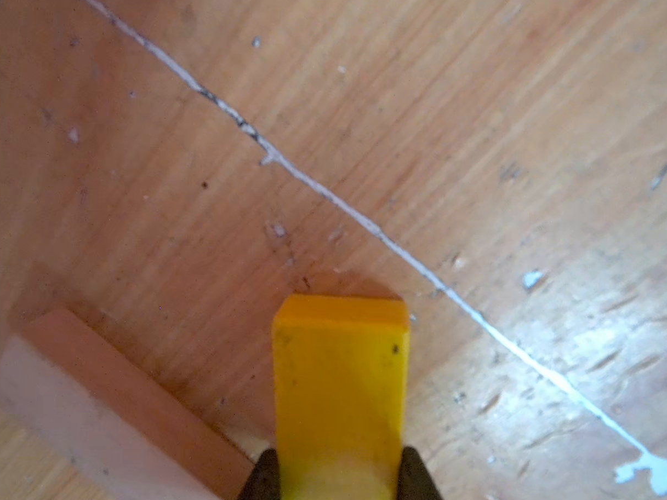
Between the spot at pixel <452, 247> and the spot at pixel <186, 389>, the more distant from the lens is the spot at pixel <186, 389>.
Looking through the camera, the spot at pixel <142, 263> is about 95 mm away.
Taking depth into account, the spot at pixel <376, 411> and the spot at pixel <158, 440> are 58 mm apart.
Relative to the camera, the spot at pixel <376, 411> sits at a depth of 78 mm.
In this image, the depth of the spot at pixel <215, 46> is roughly 79 mm.
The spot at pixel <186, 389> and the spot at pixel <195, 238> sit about 42 mm from each other.
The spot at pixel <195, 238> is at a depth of 91 mm.
